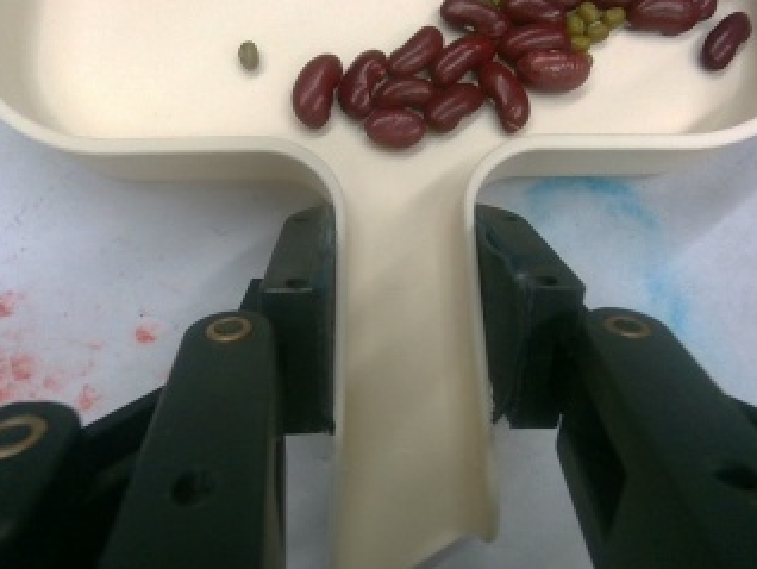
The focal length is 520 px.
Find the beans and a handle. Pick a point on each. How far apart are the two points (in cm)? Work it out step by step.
Beans: pixel (441, 74), depth ≈ 10.9 cm
Handle: pixel (405, 355), depth ≈ 10.2 cm
Offset in the image plane ≈ 5.9 cm
Depth offset = 10.9 - 10.2 = 0.7 cm
Total distance = √(offset in the image plane² + depth offset²) = √(5.9² + 0.7²) = 5.9 cm
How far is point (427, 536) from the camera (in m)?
0.10
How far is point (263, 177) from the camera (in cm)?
10.4
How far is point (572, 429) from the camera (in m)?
0.07
